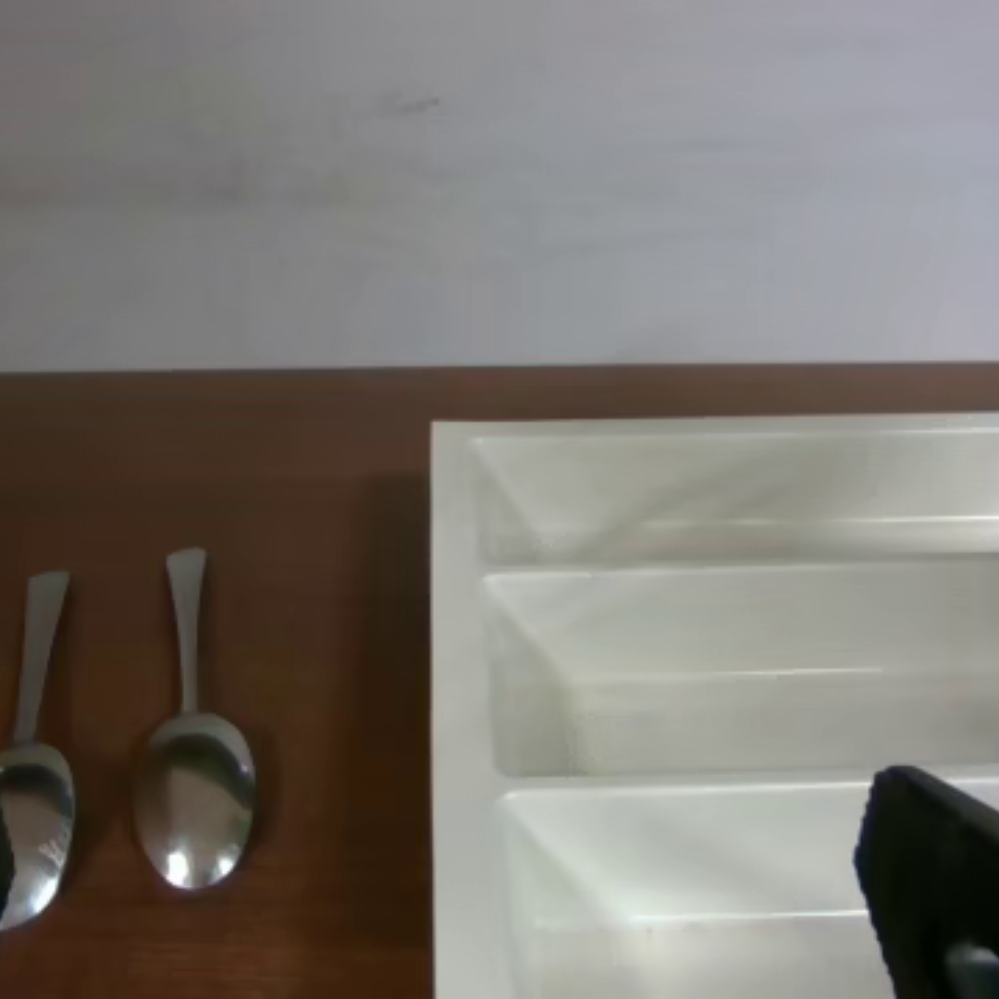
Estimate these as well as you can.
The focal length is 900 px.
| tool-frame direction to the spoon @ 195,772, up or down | Down |
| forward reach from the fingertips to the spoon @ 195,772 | 0.159m |
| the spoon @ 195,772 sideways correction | Left 0.082m |
